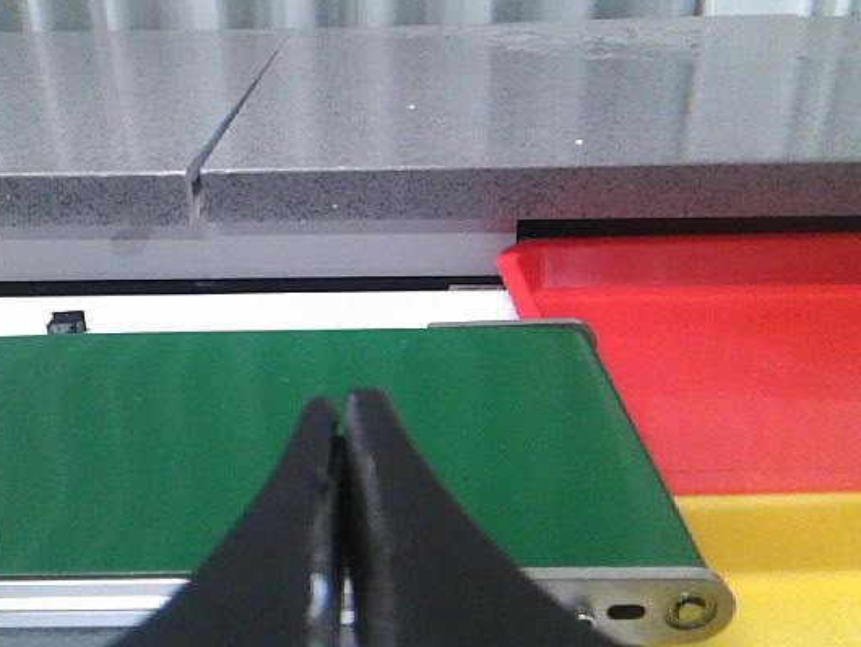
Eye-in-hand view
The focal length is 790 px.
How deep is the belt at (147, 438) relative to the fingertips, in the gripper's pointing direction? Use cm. In the pointing direction, the distance still to close between the jaws and the belt at (147, 438) is 16.3 cm.
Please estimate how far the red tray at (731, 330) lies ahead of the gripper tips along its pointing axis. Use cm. Ignoring sideways offset, the red tray at (731, 330) is ahead of the fingertips along the approach axis by 33.3 cm.
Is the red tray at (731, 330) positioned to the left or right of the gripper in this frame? Measured against the claw, the red tray at (731, 330) lies right.
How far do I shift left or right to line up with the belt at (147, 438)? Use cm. With respect to the gripper tips, the lateral displacement of the belt at (147, 438) is 7.5 cm to the left.
